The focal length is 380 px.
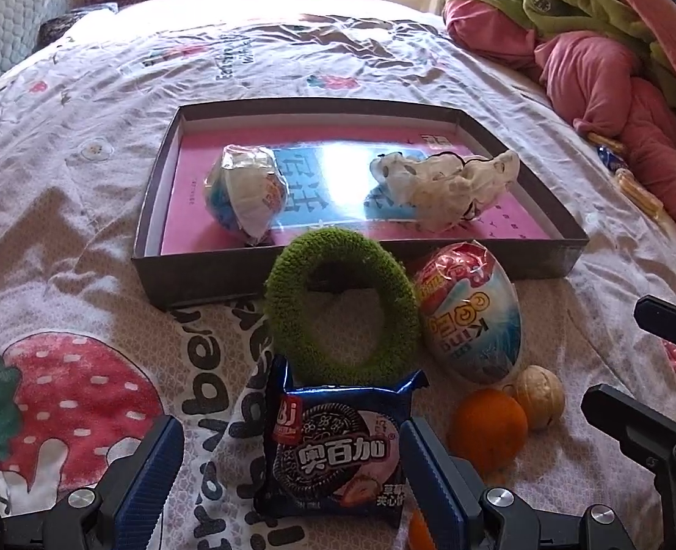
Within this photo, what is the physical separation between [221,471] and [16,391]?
116 millimetres

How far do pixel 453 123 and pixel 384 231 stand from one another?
227 mm

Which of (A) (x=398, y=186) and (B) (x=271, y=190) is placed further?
(A) (x=398, y=186)

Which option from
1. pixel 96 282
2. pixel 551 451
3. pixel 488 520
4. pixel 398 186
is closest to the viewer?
pixel 488 520

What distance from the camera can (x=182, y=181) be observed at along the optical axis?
27.2cm

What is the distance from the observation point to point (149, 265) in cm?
17.3

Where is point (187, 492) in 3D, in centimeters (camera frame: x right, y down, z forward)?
(-6.2, 9.0, 13.0)

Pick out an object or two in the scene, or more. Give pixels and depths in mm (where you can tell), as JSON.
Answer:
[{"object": "blue cookie packet", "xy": [337, 453], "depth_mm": 133}, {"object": "green fuzzy ring", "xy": [342, 311]}, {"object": "crumpled white bag", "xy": [447, 185], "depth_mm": 230}, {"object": "walnut", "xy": [538, 397], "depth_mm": 168}, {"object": "shallow dark box", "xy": [203, 283], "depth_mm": 189}, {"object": "foil-wrapped egg", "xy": [248, 192], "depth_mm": 199}]

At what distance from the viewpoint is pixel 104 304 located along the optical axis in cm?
18.5

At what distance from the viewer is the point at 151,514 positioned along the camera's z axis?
0.237ft

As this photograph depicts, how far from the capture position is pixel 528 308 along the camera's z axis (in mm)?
226

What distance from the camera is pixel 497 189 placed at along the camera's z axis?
229mm

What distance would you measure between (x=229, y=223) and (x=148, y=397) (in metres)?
0.103

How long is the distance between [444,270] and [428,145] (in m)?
0.234

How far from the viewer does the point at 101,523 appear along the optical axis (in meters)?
0.055

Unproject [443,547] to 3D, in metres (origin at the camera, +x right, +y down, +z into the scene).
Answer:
(0.027, 0.062, 0.070)

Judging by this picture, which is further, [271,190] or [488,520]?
[271,190]

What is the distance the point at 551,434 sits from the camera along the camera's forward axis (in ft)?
0.566
